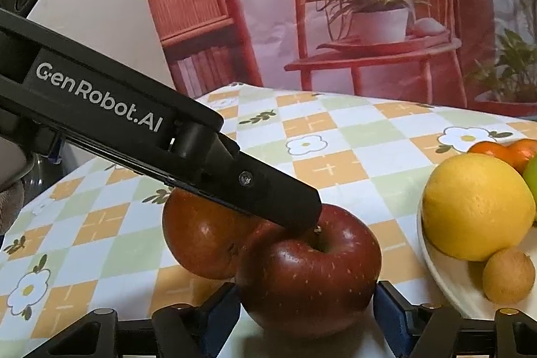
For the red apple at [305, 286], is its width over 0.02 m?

yes

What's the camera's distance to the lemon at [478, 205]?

around 0.153 m

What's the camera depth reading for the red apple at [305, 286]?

around 0.118 m

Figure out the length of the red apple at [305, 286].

around 0.056 m

